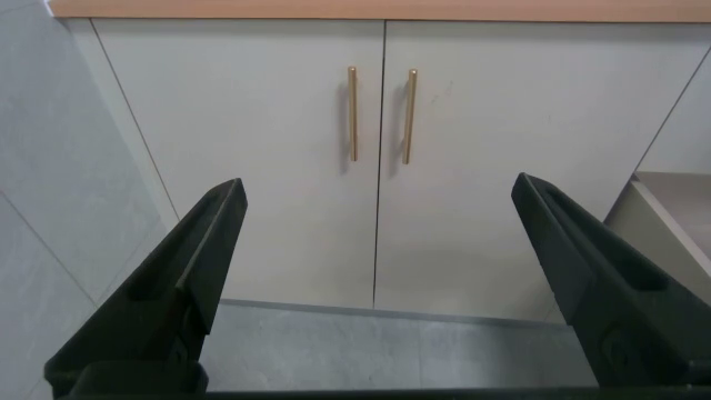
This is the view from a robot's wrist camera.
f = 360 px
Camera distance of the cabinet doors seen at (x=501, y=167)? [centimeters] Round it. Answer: 56cm
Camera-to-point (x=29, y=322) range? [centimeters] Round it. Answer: 47cm
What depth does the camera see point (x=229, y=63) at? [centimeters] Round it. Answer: 49cm
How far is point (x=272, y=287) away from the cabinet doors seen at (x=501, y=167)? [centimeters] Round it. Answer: 56cm
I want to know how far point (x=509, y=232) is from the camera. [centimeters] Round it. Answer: 65cm
